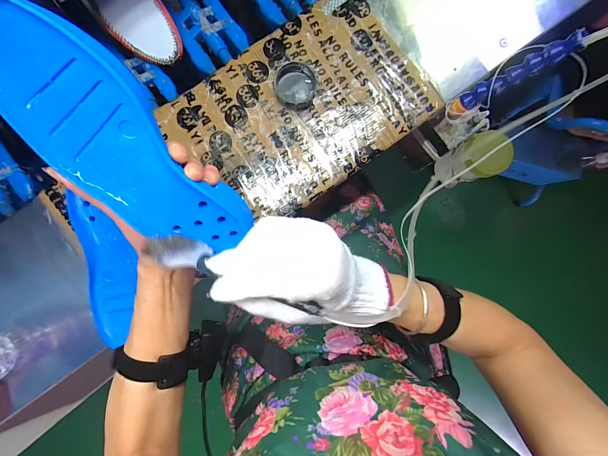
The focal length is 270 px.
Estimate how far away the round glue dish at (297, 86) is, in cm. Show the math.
Edge pixels: (295, 62), (295, 110)
True size ≈ 7.1 cm
Size in the image = 110 - 62 = 48 px
Distance = focal length × true size / size in the image = 270 × 7.1 / 48 = 39.9 cm
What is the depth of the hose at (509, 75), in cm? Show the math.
Edge pixels: (446, 112), (589, 32)
True size ≈ 21.2 cm
Size in the image = √((589 - 446)² + (112 - 32)²) = 164 px
Distance = focal length × true size / size in the image = 270 × 21.2 / 164 = 34.9 cm
